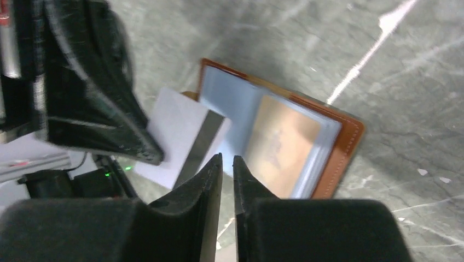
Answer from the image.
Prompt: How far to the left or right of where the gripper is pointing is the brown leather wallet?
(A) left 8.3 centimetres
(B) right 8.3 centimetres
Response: B

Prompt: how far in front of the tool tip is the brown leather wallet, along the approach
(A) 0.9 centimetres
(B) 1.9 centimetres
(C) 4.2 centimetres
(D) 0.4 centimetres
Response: B

